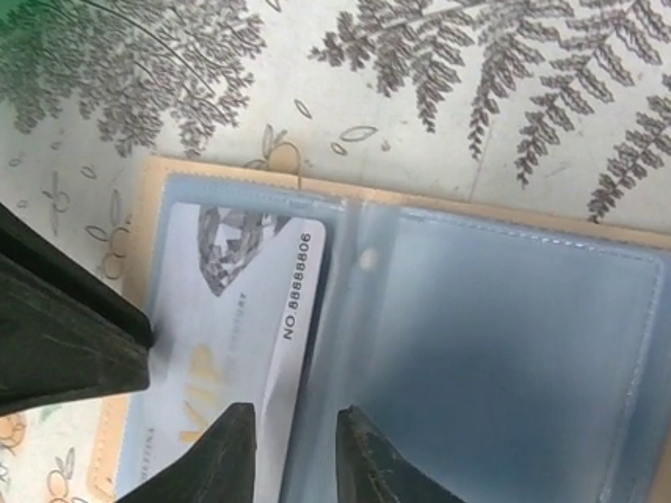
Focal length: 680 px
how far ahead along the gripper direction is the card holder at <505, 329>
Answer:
1.4cm
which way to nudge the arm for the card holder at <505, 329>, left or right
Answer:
right
